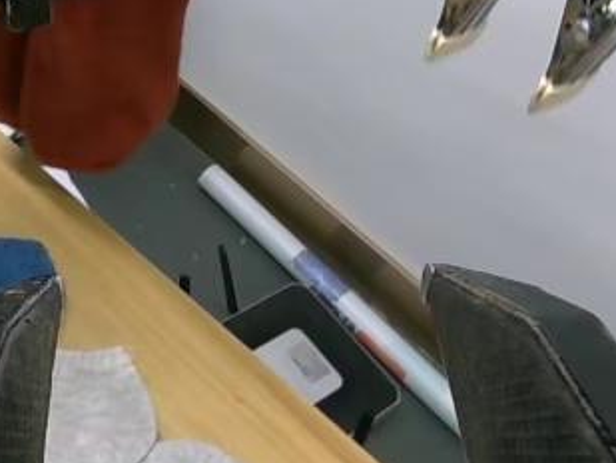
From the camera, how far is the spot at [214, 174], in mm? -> 1305mm
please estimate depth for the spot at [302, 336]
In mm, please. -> 1138mm
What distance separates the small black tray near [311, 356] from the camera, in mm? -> 1119mm
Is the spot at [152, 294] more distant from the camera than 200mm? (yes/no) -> yes
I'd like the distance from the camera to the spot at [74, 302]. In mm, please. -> 405mm
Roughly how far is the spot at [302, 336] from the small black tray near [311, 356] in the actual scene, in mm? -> 34mm
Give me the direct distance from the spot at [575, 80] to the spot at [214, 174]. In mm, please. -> 1036mm
